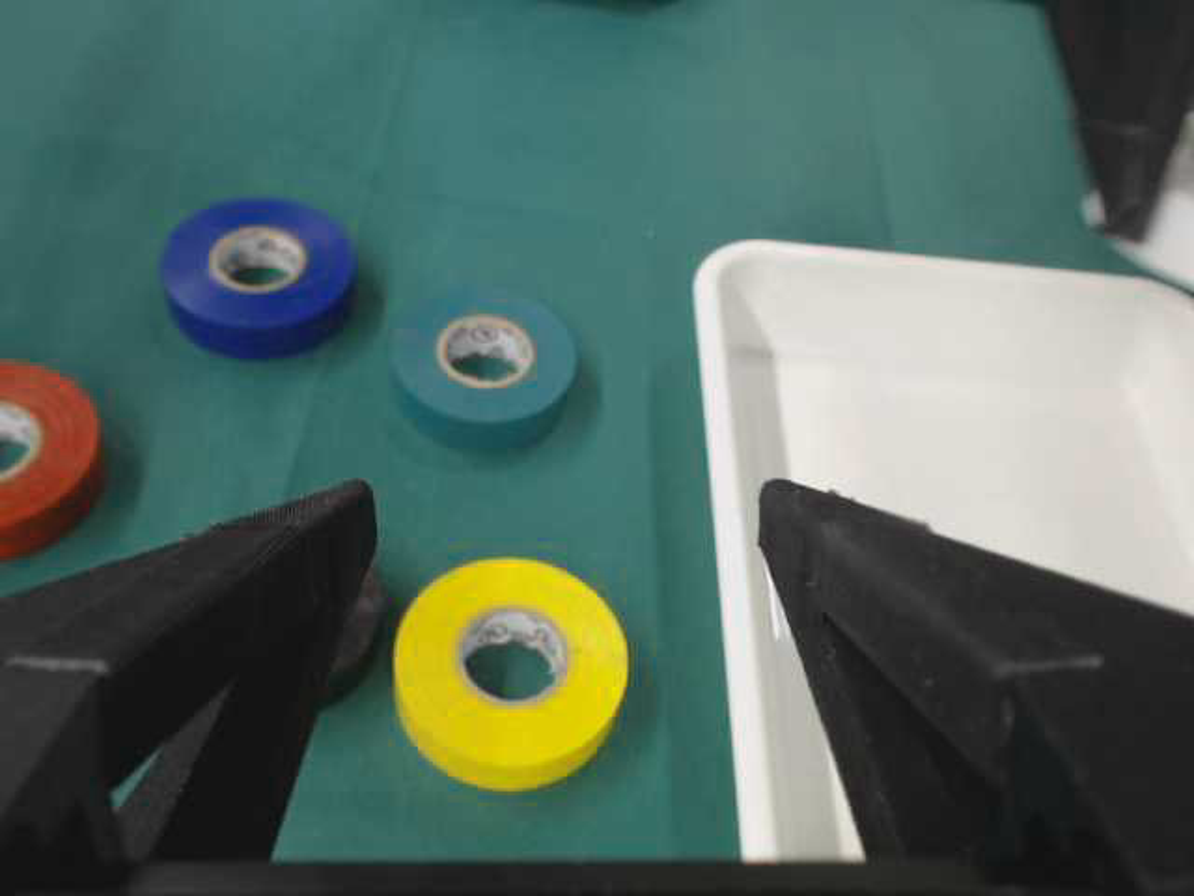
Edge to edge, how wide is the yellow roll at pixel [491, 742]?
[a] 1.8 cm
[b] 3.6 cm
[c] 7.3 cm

[c]

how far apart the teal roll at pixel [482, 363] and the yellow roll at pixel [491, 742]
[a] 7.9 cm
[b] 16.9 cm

[b]

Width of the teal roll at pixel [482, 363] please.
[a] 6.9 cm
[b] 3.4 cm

[a]

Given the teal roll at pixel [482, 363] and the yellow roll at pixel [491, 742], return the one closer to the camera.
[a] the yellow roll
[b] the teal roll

[a]

